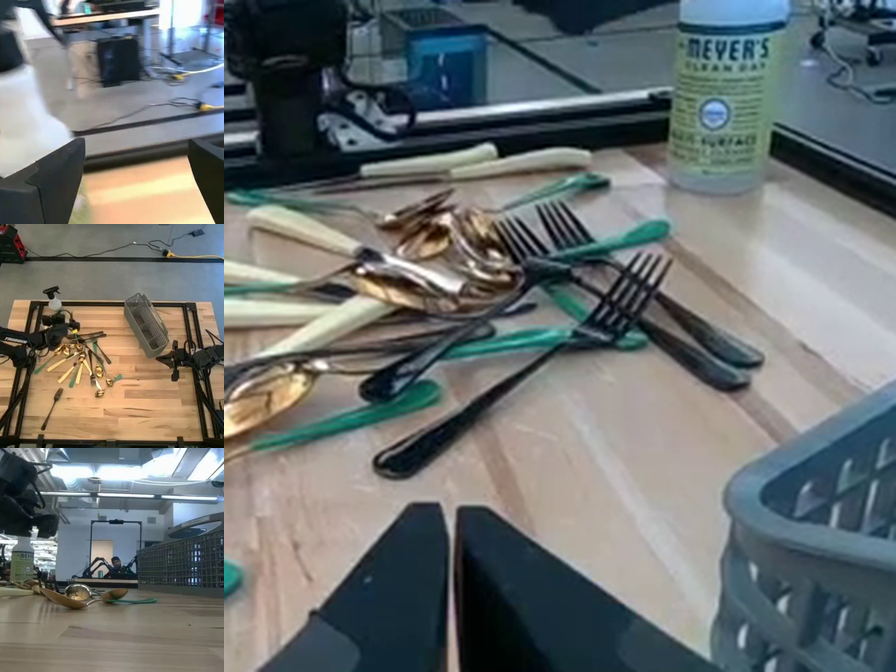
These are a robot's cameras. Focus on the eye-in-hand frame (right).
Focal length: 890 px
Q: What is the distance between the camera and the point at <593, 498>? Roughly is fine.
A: It's about 0.35 m away.
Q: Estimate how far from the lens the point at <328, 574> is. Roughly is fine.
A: 0.30 m or so.
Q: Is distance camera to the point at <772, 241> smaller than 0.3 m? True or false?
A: false
